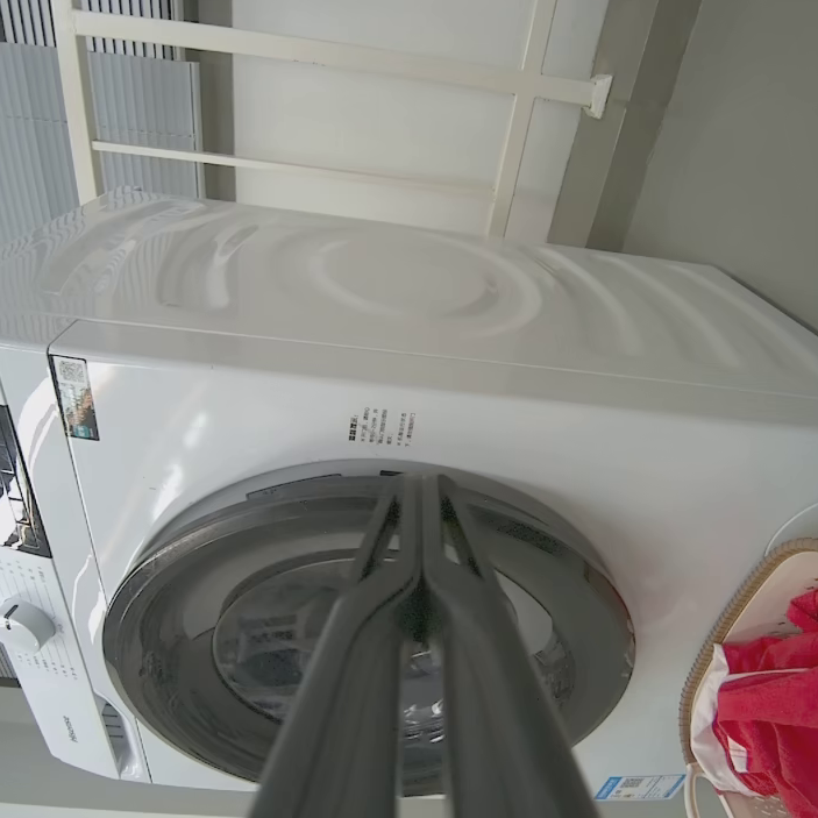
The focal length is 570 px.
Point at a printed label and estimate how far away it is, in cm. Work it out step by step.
Pixel: (70, 368)
Endpoints: (67, 358), (83, 438)
Span in pixels = √((83 - 67)² + (438 - 358)²) = 82 px
Physical span ≈ 6.0 cm
Depth = focal length × physical span / span in pixels = 570 × 6.0 / 82 = 41.7 cm
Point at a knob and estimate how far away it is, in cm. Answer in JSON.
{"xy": [23, 630], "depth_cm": 55.2}
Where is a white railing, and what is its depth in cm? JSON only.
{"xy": [520, 80], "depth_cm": 111.0}
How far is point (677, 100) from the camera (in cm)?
95.9
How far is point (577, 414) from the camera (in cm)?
41.3
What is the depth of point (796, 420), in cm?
42.8
